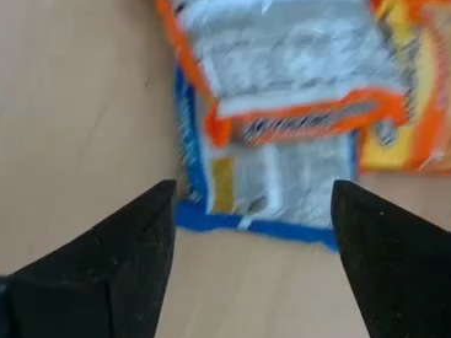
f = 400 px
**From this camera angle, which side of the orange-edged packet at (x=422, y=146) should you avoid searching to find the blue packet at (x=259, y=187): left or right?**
Right.

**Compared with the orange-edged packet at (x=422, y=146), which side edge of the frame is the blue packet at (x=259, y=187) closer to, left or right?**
Left.

